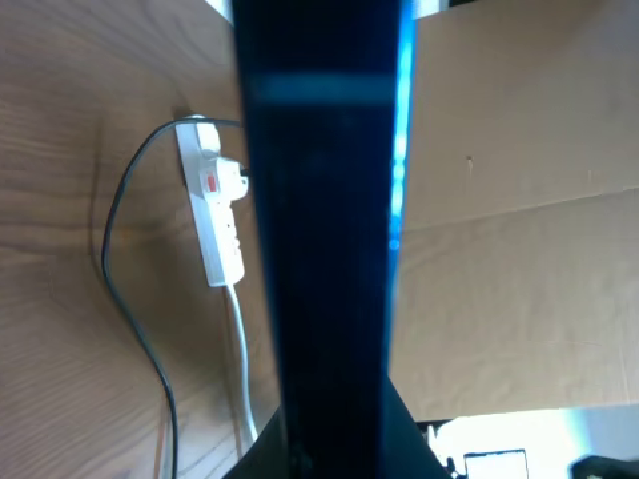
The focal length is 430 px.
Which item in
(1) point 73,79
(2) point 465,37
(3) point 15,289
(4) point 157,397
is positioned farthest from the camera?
(2) point 465,37

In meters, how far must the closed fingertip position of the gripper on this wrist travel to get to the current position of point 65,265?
0.319

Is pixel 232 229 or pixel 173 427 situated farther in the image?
pixel 232 229

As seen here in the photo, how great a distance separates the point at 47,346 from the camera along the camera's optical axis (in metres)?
0.316

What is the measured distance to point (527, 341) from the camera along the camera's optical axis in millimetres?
840

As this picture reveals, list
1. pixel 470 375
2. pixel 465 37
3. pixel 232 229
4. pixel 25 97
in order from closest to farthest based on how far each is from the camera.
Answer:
pixel 25 97
pixel 232 229
pixel 465 37
pixel 470 375

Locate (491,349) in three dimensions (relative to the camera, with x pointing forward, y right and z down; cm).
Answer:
(86.6, 35.6, 22.6)

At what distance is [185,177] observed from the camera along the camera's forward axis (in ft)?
1.723

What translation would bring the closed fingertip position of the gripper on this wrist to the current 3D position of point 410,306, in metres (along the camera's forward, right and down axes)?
(0.818, 0.190, 0.110)

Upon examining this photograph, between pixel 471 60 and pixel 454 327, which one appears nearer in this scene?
pixel 471 60

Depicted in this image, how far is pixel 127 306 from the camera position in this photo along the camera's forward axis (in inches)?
15.71

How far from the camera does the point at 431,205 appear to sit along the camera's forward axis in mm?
874

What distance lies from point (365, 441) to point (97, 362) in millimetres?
355

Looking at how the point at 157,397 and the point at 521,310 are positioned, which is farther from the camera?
the point at 521,310

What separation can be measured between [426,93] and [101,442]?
30.71 inches

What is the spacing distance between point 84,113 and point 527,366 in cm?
85.8

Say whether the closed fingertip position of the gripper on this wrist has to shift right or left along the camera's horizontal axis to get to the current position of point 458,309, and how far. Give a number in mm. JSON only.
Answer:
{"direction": "right", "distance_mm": 284}

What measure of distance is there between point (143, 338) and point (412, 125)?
0.664 metres

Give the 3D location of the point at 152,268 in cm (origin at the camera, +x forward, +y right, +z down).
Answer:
(44.0, -16.5, 2.8)

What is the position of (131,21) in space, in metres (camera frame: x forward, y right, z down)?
(0.479, -0.203, -0.235)

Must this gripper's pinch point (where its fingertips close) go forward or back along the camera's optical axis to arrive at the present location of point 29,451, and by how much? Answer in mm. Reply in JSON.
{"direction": "forward", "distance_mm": 196}

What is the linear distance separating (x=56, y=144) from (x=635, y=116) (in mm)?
880

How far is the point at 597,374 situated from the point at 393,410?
934mm

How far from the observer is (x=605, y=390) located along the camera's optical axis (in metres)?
0.800

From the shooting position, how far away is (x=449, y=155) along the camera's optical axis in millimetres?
852

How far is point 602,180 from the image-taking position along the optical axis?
0.765 metres

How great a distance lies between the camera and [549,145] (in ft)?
2.588
